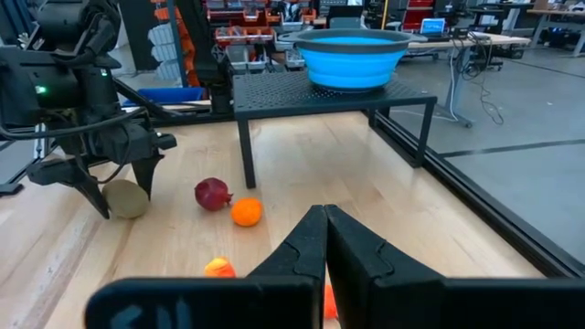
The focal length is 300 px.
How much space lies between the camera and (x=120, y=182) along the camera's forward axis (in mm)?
422

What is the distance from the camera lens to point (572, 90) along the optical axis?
370.8cm

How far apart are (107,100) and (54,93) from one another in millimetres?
61

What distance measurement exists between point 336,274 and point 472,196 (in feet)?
1.421

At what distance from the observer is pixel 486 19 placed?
174.41 inches

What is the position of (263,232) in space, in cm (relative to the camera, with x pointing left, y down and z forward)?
(4.0, 9.0, 40.1)

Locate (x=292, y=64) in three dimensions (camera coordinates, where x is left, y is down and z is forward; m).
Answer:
(0.011, -0.795, 2.308)

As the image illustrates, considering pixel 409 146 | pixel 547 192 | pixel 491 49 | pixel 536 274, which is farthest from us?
pixel 491 49

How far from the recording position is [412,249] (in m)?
0.371

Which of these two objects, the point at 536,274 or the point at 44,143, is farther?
the point at 44,143

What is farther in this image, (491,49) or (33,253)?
(491,49)

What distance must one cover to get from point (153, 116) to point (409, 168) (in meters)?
0.596

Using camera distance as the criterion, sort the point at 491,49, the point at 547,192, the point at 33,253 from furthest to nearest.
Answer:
the point at 491,49, the point at 547,192, the point at 33,253

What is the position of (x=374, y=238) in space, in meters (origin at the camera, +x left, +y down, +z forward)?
(-0.021, 0.019, 0.076)

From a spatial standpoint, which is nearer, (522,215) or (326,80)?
(326,80)

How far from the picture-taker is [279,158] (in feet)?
1.906

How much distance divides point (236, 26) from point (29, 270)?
7.291 feet

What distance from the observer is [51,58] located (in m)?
0.326

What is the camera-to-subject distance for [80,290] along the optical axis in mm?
325

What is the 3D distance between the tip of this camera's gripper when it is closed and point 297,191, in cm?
37.4

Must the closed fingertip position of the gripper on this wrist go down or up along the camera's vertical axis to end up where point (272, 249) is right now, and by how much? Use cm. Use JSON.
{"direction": "down", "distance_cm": 8.7}

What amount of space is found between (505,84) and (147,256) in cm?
491.2

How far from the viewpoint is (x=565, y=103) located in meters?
3.324

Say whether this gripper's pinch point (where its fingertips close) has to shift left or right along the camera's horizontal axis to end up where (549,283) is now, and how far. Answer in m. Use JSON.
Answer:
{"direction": "right", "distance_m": 0.019}

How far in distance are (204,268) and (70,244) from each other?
0.627 ft

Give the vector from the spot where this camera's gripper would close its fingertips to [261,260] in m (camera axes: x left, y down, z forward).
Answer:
(0.049, 0.097, 0.252)

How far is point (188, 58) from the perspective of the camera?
2.621 meters
